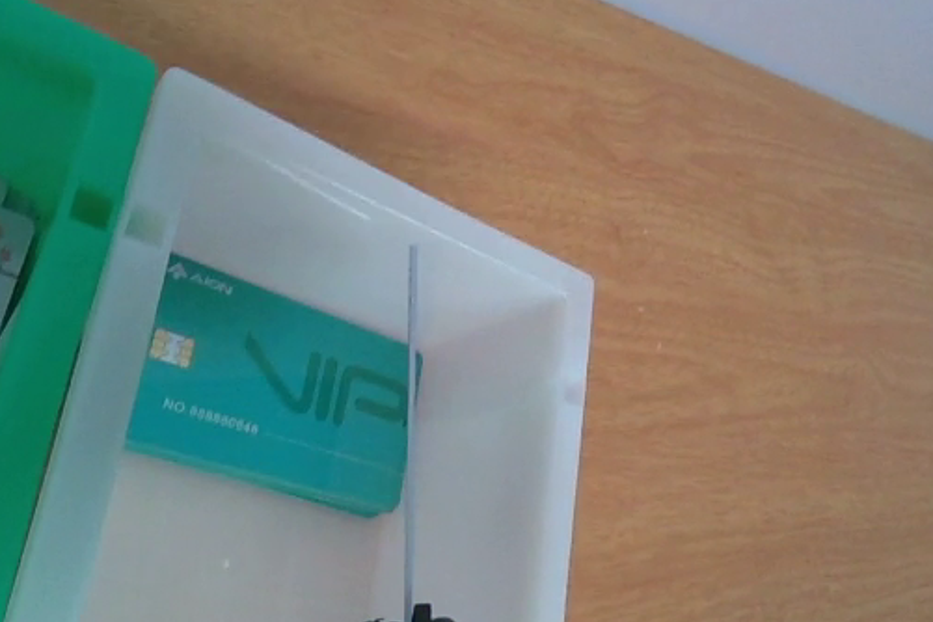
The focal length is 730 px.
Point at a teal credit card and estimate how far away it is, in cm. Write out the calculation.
Position in the image: (269, 392)
Opposite edges: (254, 482), (305, 305)
Size in pixels = sqrt((305 - 254)^2 + (482 - 305)^2) = 184 px
True size: about 5.5 cm
Distance from the camera = focal length * true size / size in pixels = 730 * 5.5 / 184 = 21.8 cm
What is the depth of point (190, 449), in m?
0.196
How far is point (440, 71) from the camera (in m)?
0.289
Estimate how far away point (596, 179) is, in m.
0.329
